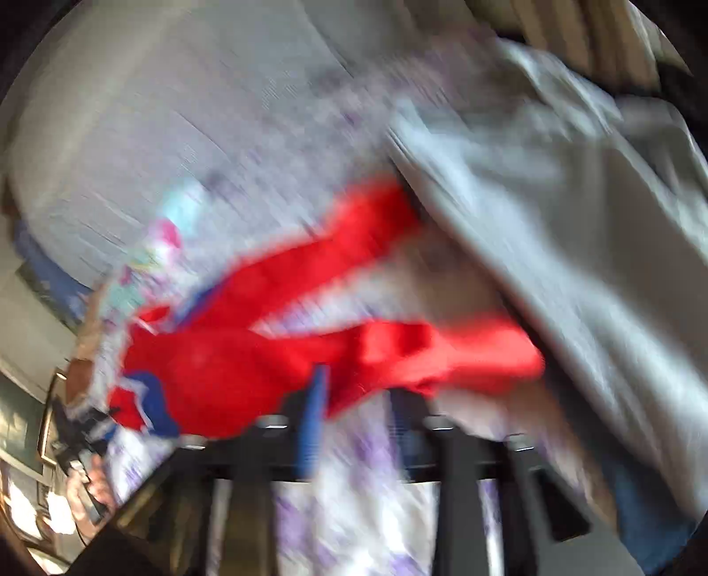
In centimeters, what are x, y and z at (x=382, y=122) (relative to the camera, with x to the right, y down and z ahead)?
(5.6, -36.9, 47.1)

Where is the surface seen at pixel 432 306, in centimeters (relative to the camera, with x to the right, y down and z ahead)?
(5.5, 0.3, 18.7)

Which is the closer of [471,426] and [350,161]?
[471,426]

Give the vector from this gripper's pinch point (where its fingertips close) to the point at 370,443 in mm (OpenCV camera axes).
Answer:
(8, 49, 20)

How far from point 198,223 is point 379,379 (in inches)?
29.77

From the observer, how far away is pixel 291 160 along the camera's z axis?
0.56 m

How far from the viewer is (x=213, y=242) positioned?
1.620 ft

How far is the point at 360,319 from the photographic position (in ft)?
0.69

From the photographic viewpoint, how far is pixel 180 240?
0.63 metres

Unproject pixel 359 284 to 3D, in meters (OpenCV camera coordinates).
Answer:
(0.003, -0.015, 0.236)

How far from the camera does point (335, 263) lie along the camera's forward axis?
25.2 cm

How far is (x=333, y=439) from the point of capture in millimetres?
159

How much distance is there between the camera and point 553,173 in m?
0.15

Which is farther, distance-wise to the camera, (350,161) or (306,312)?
(350,161)

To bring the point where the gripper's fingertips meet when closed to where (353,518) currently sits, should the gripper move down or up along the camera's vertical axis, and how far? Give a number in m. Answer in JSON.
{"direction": "down", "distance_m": 0.089}

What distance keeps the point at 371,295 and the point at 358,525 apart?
0.555 feet

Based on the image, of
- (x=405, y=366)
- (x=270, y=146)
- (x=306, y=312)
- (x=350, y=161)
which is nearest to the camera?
(x=405, y=366)

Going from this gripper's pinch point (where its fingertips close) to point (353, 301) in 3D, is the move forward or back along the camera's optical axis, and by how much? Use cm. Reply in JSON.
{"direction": "forward", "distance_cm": 9.7}

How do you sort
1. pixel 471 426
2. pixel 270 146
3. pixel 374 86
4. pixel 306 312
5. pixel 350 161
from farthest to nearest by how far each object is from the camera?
1. pixel 270 146
2. pixel 374 86
3. pixel 350 161
4. pixel 306 312
5. pixel 471 426

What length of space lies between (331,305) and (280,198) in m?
0.31

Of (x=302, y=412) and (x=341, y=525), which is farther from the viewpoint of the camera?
(x=341, y=525)

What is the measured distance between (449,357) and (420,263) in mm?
123

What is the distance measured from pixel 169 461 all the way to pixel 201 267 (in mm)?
471

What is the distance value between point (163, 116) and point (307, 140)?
20.49 inches

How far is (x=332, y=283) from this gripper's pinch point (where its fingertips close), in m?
0.14

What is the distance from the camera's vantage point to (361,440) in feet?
0.50

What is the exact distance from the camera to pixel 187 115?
1.843ft
